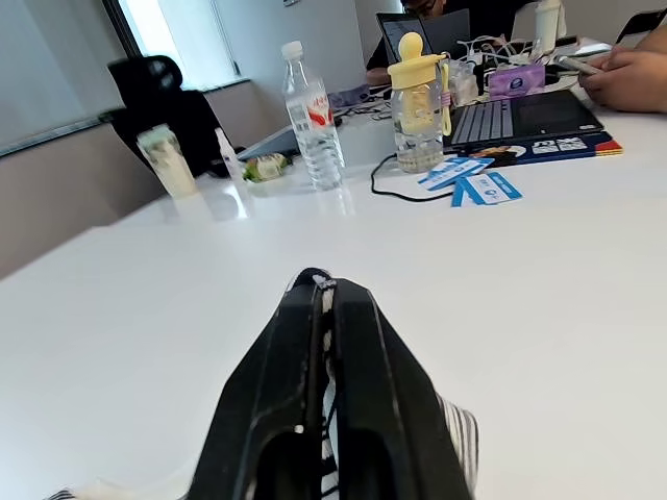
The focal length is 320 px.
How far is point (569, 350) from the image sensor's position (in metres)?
0.215

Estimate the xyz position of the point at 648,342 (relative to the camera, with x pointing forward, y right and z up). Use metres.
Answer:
(0.206, 0.209, -0.049)

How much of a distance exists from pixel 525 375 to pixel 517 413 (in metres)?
0.030

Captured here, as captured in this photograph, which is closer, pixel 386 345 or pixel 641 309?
pixel 386 345

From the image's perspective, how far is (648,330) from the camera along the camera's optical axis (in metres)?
0.213

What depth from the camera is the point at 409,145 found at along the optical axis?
0.549 m

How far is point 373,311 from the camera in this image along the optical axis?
7.5 centimetres

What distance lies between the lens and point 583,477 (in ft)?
0.505

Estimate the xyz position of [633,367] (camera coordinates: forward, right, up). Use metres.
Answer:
(0.195, 0.187, -0.061)

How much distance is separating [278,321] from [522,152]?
0.589 meters

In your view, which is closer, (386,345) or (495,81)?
(386,345)

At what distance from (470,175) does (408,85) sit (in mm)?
172

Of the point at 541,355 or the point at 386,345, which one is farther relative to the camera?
the point at 541,355

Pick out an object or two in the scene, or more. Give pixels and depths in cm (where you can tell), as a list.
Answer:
- yellow-lidded bottle (416, 105): 51.3 cm
- clear bottle (312, 116)
- open laptop (520, 116)
- pale cup (167, 158): 78.9 cm

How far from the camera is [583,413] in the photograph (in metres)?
0.179

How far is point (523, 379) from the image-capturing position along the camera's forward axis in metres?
0.204

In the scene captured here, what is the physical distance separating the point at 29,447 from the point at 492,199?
53.4 centimetres

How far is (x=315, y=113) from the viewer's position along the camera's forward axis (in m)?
0.533
